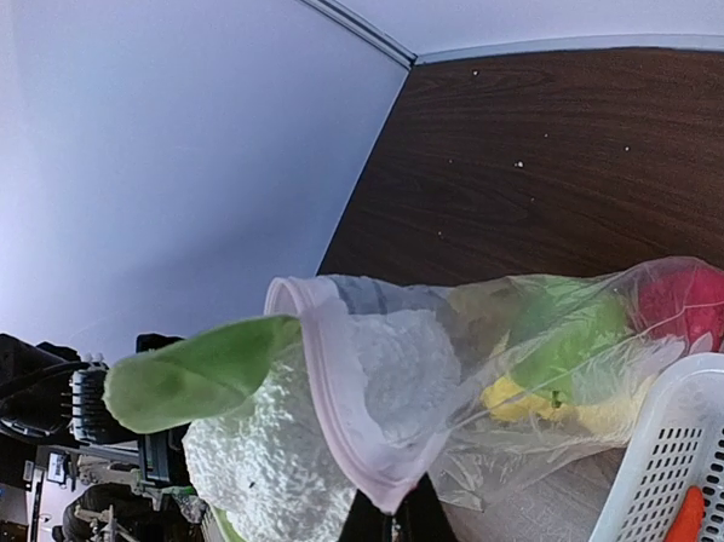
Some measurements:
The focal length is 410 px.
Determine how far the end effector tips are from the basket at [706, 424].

264 mm

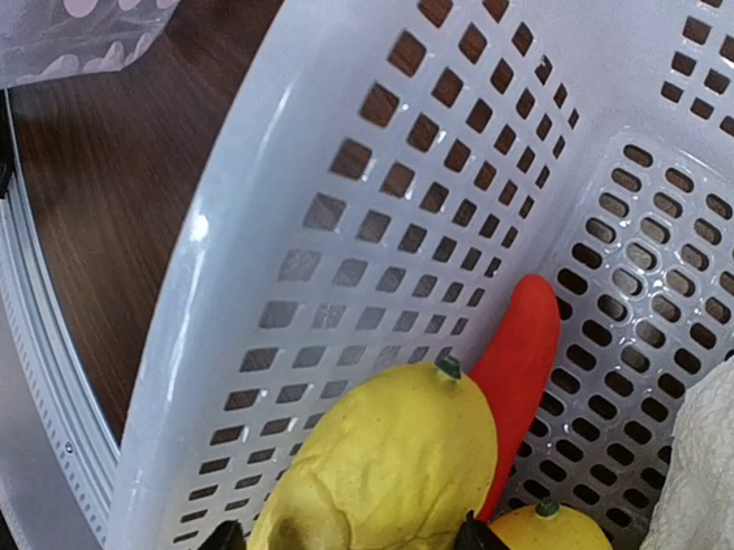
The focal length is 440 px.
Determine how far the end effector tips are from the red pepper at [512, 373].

70 mm

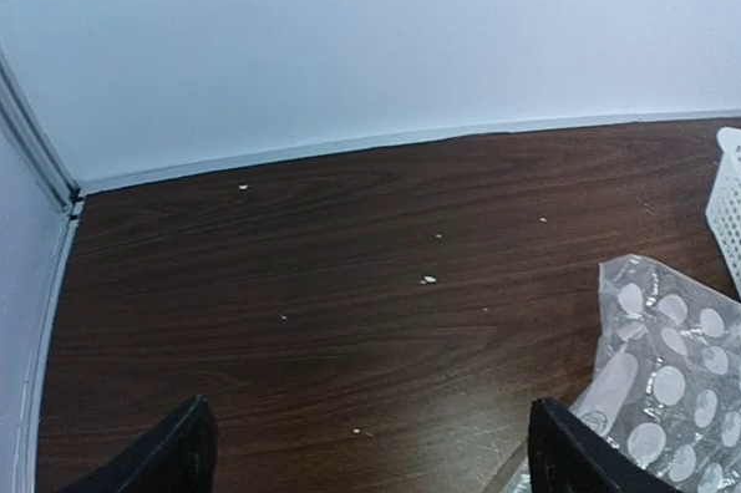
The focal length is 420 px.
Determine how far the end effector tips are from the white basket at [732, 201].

445 mm

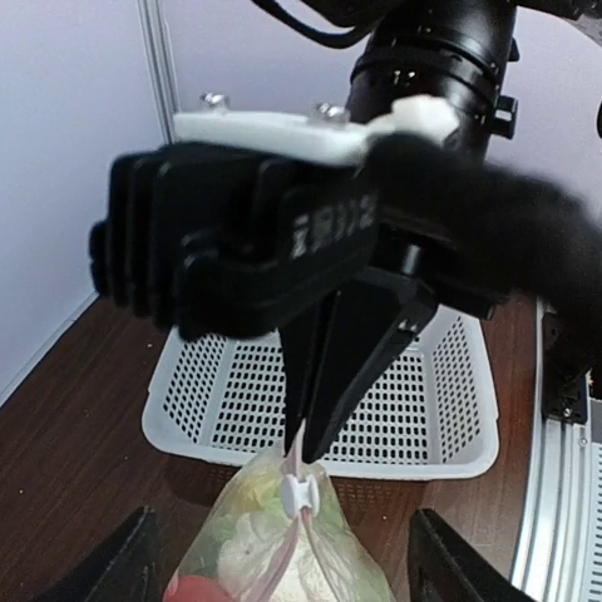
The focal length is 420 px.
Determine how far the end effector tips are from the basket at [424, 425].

424 mm

